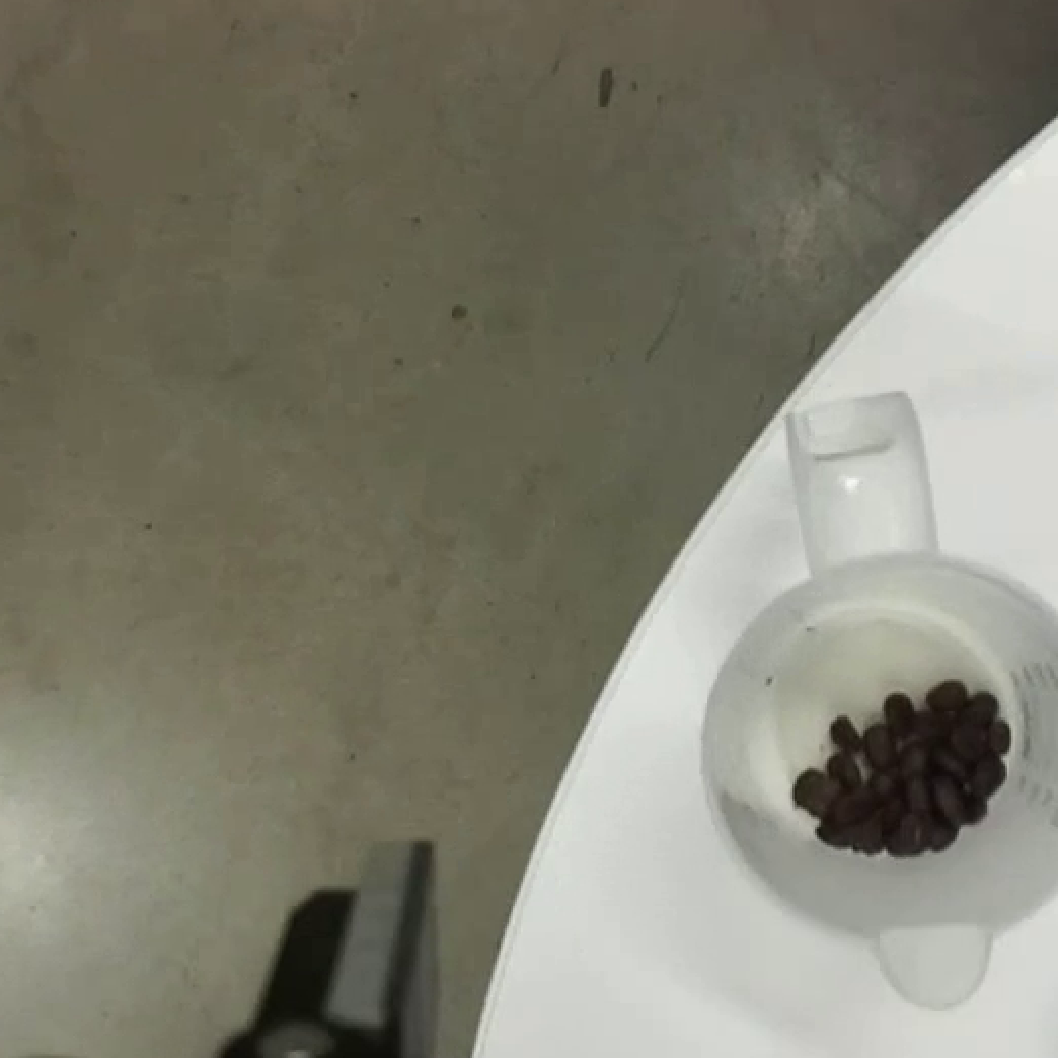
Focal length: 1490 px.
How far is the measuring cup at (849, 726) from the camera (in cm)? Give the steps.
Real span ≈ 9.8 cm
Opposite edges: (718, 819), (1034, 598)
Apparent span = sqrt((1034 - 718)^2 + (819 - 598)^2) = 386 px
Depth = focal length * real span / apparent span = 1490 * 9.8 / 386 = 37.8 cm
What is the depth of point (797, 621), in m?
0.388
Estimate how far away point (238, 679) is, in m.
1.199
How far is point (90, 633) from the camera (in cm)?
121.8
